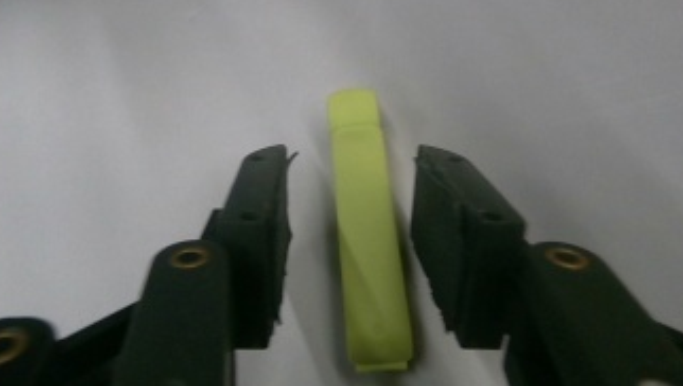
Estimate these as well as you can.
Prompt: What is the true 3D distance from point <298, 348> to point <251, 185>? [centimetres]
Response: about 4.3 cm

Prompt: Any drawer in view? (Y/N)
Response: N

